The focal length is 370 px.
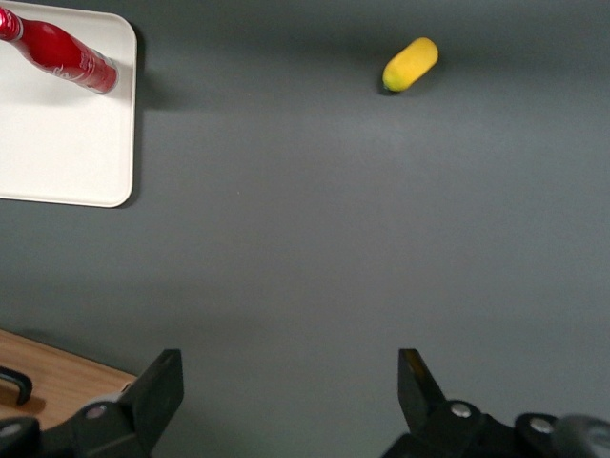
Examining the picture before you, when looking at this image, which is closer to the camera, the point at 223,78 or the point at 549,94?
the point at 223,78

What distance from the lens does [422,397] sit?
10.2 cm

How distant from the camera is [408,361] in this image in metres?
0.124

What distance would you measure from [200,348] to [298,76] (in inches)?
17.58

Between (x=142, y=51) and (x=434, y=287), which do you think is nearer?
(x=142, y=51)

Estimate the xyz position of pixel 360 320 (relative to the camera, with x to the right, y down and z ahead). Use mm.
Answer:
(84, 147, 597)

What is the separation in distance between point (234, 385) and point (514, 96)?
63.6cm

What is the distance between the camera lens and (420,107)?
0.556 m

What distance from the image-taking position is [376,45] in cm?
53.9

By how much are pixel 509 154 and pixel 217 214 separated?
1.524 ft

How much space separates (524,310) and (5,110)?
2.810ft

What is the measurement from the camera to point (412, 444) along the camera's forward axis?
0.248 feet

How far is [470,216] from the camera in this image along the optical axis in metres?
0.585

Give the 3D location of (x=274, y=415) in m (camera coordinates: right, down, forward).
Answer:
(-0.059, 0.310, 0.610)

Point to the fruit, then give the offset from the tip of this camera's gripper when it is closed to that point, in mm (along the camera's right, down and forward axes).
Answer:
[409,66], offset (148, -279, 350)

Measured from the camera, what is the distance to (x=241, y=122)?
1.775ft

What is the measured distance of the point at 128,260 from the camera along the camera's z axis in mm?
558
